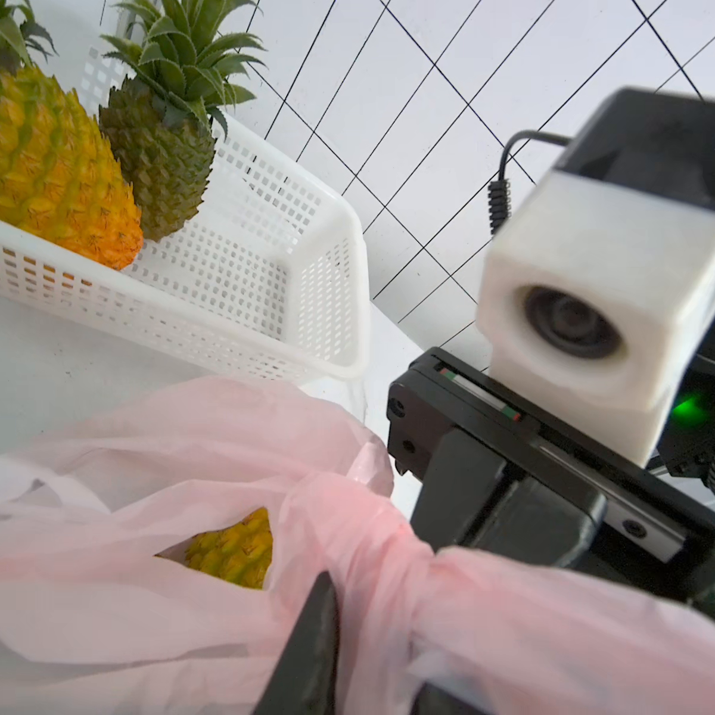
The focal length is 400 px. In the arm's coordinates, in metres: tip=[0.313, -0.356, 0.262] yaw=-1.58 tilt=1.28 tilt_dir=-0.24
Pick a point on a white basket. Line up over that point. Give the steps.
White basket: at (242, 296)
Going straight down, the gripper lands at: (356, 584)
Gap right in the picture ~ 0.012 m (measured parallel to the ground, though from here the point appears left of the landing spot)
Gap up in the picture ~ 0.328 m
Picture right, in the arm's axes = (cos(yaw), sin(yaw)) = (cos(-1.58), sin(-1.58)) = (-0.009, -1.000)
Picture up, in the arm's axes = (-sin(yaw), cos(yaw)) = (1.000, -0.009)
Move = gap right * picture right + gap up * picture up = 0.012 * (-0.009, -1.000) + 0.328 * (1.000, -0.009) = (0.328, -0.015) m
New position = tip + move = (0.313, -0.356) + (0.328, -0.015) = (0.641, -0.371) m
Length of the move = sqrt(0.328**2 + (-0.015)**2) = 0.328 m
Lined up to begin with (within 0.02 m)? 0.328 >= 0.02, so no
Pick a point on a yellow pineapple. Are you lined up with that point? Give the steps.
Yellow pineapple: at (24, 147)
Going straight down, the gripper lands at: (356, 584)
Gap right in the picture ~ -0.161 m
Gap up in the picture ~ 0.222 m
Picture right, in the arm's axes = (cos(yaw), sin(yaw)) = (cos(-1.58), sin(-1.58)) = (-0.009, -1.000)
Picture up, in the arm's axes = (-sin(yaw), cos(yaw)) = (1.000, -0.009)
Move = gap right * picture right + gap up * picture up = -0.161 * (-0.009, -1.000) + 0.222 * (1.000, -0.009) = (0.223, 0.159) m
New position = tip + move = (0.313, -0.356) + (0.223, 0.159) = (0.536, -0.197) m
Length of the move = sqrt(0.223**2 + 0.159**2) = 0.274 m
Lined up (within 0.02 m)? 0.274 >= 0.02, so no
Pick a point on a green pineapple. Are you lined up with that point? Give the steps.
Green pineapple: at (159, 112)
Going straight down, the gripper lands at: (356, 584)
Gap right in the picture ~ -0.118 m
Gap up in the picture ~ 0.317 m
Picture right, in the arm's axes = (cos(yaw), sin(yaw)) = (cos(-1.58), sin(-1.58)) = (-0.009, -1.000)
Picture up, in the arm's axes = (-sin(yaw), cos(yaw)) = (1.000, -0.009)
Move = gap right * picture right + gap up * picture up = -0.118 * (-0.009, -1.000) + 0.317 * (1.000, -0.009) = (0.318, 0.115) m
New position = tip + move = (0.313, -0.356) + (0.318, 0.115) = (0.631, -0.241) m
Length of the move = sqrt(0.318**2 + 0.115**2) = 0.338 m
Lined up (within 0.02 m)? 0.338 >= 0.02, so no
